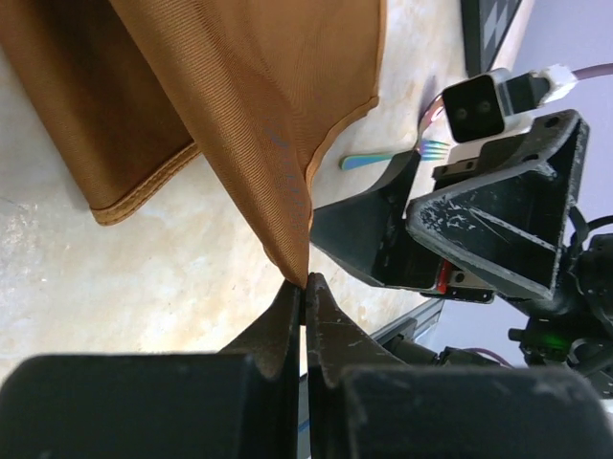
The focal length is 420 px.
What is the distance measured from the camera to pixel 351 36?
0.865 ft

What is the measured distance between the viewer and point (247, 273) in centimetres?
26.4

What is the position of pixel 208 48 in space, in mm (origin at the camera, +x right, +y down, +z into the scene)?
(-26, -48, 110)

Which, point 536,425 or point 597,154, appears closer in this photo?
point 536,425

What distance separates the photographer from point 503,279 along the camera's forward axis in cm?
18.1

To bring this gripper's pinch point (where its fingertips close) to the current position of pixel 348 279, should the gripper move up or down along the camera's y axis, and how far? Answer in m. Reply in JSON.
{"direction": "down", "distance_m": 0.030}

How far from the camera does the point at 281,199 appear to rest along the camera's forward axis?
0.123m

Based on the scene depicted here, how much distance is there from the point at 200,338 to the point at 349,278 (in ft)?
0.634

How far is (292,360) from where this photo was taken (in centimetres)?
7.4

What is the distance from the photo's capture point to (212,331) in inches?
9.92

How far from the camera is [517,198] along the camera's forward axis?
20.0cm

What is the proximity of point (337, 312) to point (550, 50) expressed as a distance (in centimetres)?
82.0

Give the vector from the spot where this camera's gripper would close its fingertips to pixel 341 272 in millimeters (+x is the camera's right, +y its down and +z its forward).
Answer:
(32, 20, 234)

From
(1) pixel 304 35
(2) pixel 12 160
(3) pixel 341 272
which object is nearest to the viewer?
(2) pixel 12 160

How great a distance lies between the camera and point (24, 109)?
13.2 centimetres

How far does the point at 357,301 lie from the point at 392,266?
182mm

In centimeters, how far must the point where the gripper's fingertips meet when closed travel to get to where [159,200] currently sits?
8.4

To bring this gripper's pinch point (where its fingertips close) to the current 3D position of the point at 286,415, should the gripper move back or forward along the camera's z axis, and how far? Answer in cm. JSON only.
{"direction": "back", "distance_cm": 10.0}

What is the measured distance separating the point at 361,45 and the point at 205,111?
20.1cm

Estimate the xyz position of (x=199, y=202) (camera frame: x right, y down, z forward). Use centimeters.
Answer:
(-5.4, -1.4, 20.9)

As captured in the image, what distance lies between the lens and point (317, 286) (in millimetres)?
127

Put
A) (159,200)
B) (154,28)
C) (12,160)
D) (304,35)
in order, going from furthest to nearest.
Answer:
(304,35) > (159,200) > (12,160) > (154,28)

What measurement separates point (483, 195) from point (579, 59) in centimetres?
70.0

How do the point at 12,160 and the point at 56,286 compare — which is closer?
the point at 12,160

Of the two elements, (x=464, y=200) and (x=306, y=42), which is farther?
(x=306, y=42)

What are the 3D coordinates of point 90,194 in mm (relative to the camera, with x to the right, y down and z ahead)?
(-82, -13, 155)

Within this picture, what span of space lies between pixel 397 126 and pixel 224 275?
0.750 feet
